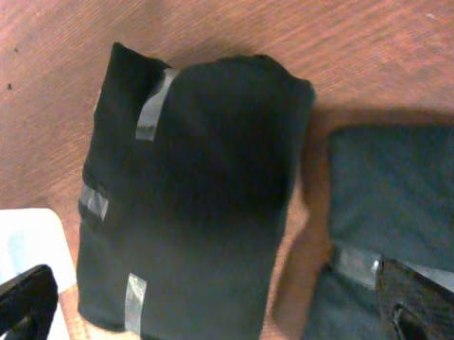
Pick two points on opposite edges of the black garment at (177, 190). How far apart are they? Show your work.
Actual size: about 12.5 cm
Opposite edges: (83, 169), (285, 215)
Size in the image = sqrt((285 - 83)^2 + (215 - 169)^2) = 207 px
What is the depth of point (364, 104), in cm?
17.6
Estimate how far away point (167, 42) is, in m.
0.223
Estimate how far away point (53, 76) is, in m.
0.264
